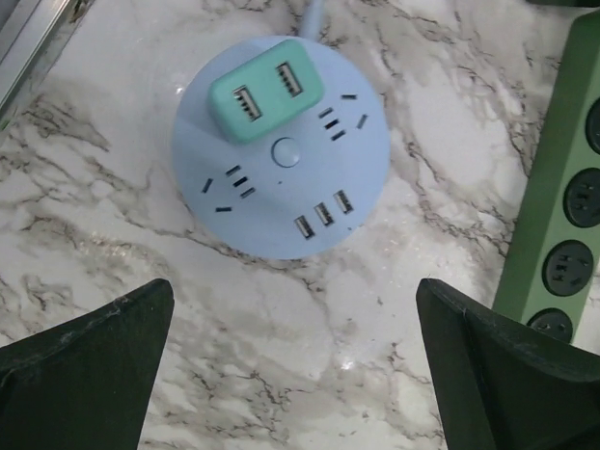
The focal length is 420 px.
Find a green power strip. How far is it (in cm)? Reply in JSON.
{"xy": [594, 164], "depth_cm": 24.9}
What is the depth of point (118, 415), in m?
0.105
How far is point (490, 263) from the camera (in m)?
0.280
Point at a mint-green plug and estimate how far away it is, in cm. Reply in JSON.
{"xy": [258, 89], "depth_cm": 15.2}
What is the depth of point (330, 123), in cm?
20.7
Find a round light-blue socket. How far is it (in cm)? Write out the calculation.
Pixel: (286, 184)
Edges: (224, 50), (336, 244)
Size in the image = √((336 - 224)² + (244 - 50)²) = 224 px
True size ≈ 10.9 cm
Depth = focal length × true size / size in the image = 420 × 10.9 / 224 = 20.4 cm
